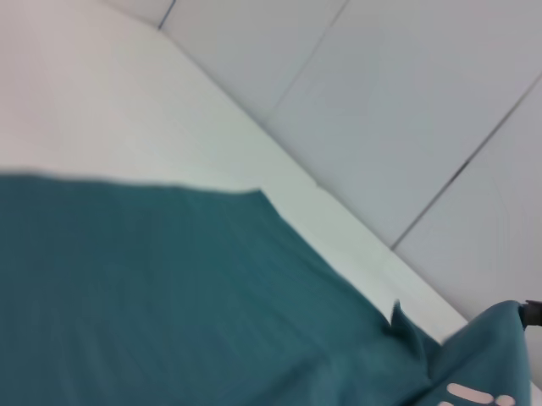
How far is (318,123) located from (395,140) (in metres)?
0.167

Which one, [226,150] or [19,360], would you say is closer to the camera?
[19,360]

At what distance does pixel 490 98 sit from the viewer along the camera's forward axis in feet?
2.885

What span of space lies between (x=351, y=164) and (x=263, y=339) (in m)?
0.625

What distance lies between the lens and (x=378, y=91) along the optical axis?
3.233ft

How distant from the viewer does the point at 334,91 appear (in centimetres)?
103.4

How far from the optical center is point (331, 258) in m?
0.719

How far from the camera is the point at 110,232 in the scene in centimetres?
43.4

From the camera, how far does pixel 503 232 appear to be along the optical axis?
2.843 feet

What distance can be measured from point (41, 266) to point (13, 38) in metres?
0.431

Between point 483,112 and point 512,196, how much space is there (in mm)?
150

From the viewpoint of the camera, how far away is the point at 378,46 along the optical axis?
3.236 feet

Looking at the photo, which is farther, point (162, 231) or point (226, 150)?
point (226, 150)

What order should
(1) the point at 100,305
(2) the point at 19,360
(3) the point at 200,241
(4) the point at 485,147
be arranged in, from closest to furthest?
(2) the point at 19,360 < (1) the point at 100,305 < (3) the point at 200,241 < (4) the point at 485,147

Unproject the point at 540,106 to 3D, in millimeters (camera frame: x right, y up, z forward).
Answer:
(443, 162, 838)

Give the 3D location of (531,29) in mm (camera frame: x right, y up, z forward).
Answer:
(433, 290, 848)

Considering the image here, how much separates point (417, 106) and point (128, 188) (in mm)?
619

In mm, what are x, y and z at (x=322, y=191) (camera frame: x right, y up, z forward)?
(111, 29, 1003)

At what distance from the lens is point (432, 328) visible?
736 mm

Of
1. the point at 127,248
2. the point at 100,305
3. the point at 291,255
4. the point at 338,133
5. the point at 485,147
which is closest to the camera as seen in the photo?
the point at 100,305

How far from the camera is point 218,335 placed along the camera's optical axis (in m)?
0.408

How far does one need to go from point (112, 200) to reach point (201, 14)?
0.855 metres

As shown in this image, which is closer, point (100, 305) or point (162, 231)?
point (100, 305)
